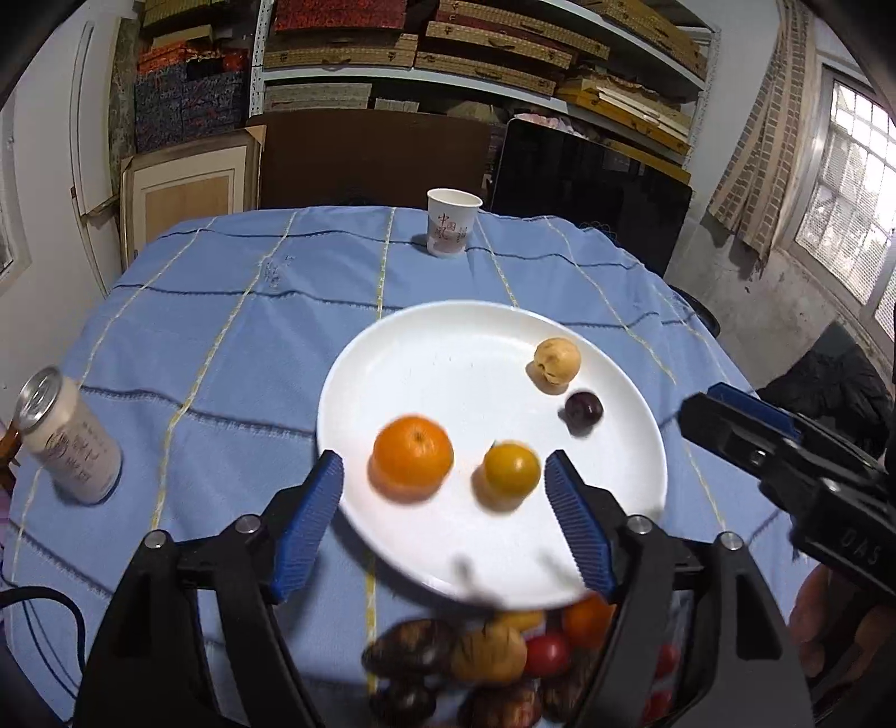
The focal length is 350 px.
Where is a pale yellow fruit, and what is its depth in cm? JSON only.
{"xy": [558, 357], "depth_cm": 27.0}
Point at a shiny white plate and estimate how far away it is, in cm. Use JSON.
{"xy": [449, 362], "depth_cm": 29.0}
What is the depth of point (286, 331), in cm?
29.5
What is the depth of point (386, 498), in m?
0.193
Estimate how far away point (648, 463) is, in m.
0.224
